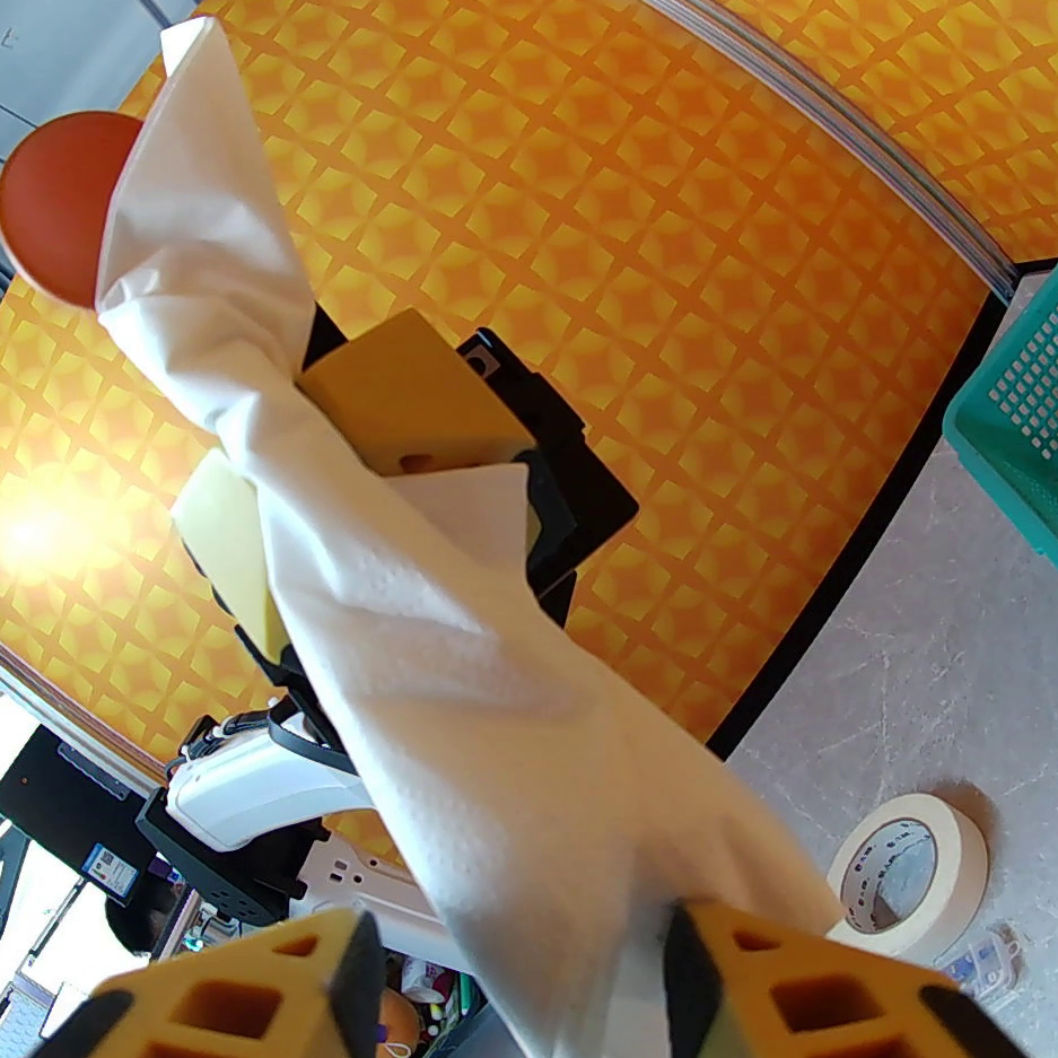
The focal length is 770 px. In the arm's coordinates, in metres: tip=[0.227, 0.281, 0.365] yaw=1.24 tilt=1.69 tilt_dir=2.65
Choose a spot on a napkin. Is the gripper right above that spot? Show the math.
Napkin: pixel (497, 688)
Where the gripper would land: right of the image
Gap right in the image ≈ 0.023 m, ignoring height (the point only appears left of the landing spot because of the viewpoint)
Gap up in the image ≈ 0.008 m
Image right, in the arm's axes = (cos(yaw), sin(yaw)) = (cos(1.24), sin(1.24)) = (0.325, 0.946)
Image up, in the arm's axes = (-sin(yaw), cos(yaw)) = (-0.946, 0.325)
Move = gap right * image right + gap up * image up = 0.023 * (0.325, 0.946) + 0.008 * (-0.946, 0.325) = (0.000, 0.024) m
New position = tip + move = (0.227, 0.281) + (0.000, 0.024) = (0.227, 0.305) m
Distance to move = sqrt(0.000^2 + 0.024^2) = 0.024 m
Lined up (within 0.02 m)? 0.024 >= 0.02, so no
